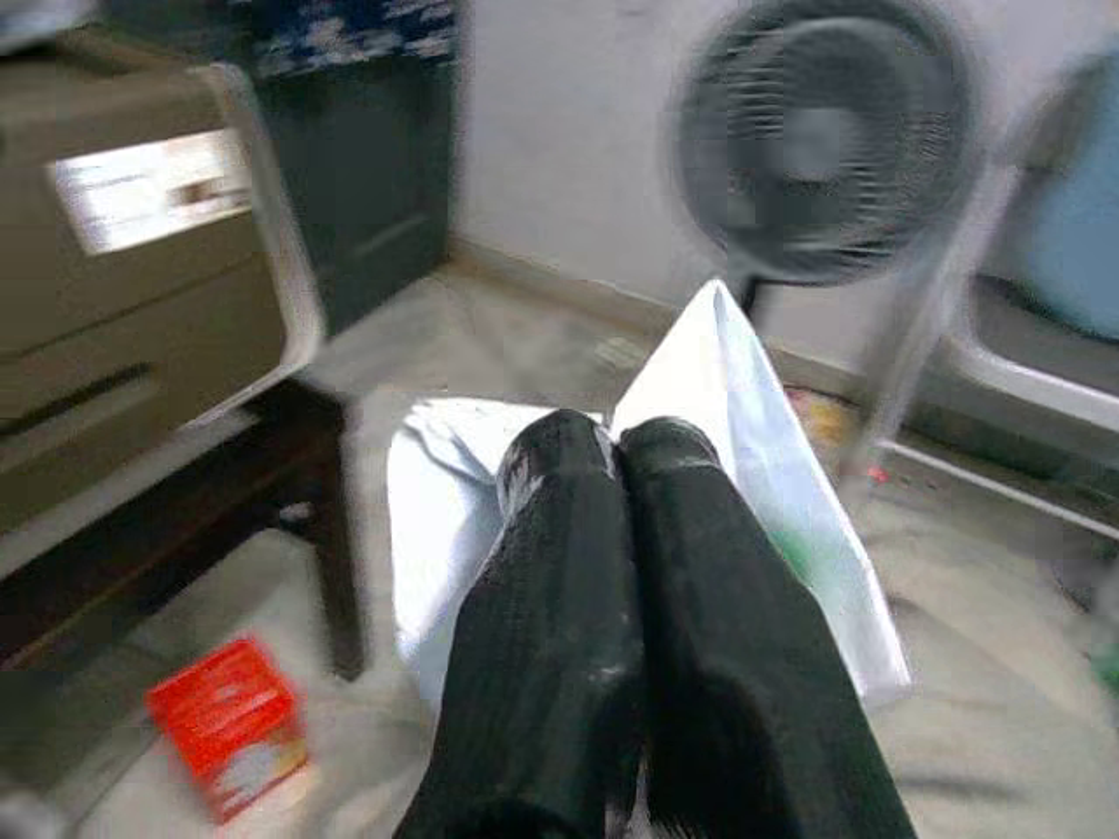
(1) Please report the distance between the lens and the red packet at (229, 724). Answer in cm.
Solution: 71.1cm from the camera.
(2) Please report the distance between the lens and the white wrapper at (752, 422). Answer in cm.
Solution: 12.2cm from the camera.
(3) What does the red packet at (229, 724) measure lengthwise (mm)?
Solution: 163mm or so.
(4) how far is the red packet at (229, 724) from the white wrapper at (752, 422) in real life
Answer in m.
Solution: Looks like 0.758m.
